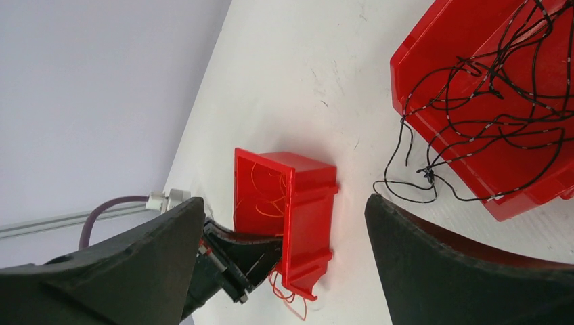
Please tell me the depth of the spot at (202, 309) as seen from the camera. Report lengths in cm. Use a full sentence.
The distance from the camera to the spot at (202, 309) comes out to 78.7 centimeters.
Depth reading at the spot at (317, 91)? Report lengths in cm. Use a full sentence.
In this image, the depth of the spot at (317, 91) is roughly 36.5 centimeters.
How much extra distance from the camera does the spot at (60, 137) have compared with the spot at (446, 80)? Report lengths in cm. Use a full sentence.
Relative to the camera, the spot at (60, 137) is deeper than the spot at (446, 80) by 40.3 centimeters.
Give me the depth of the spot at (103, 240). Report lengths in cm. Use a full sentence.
From the viewpoint of this photo, the spot at (103, 240) is 91.8 centimeters away.
